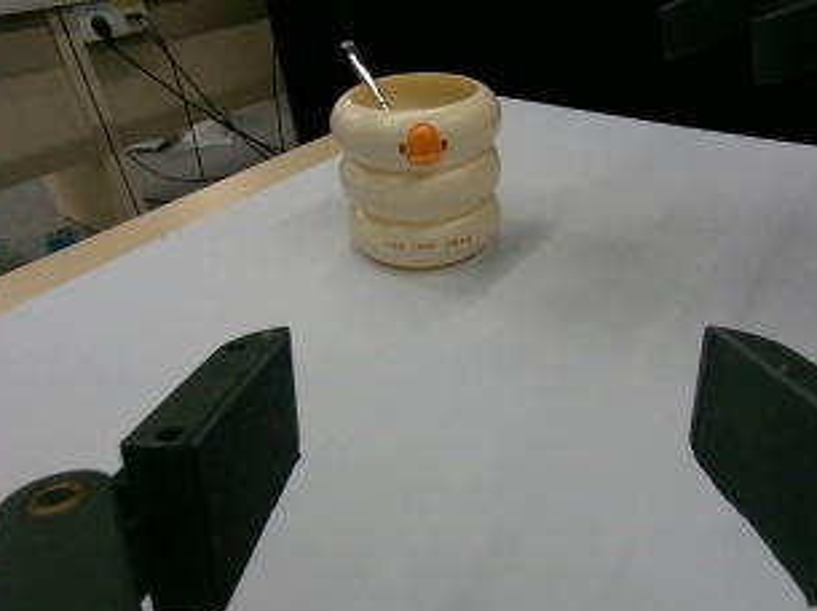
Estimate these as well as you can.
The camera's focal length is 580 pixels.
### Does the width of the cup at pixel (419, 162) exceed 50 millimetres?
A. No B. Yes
B

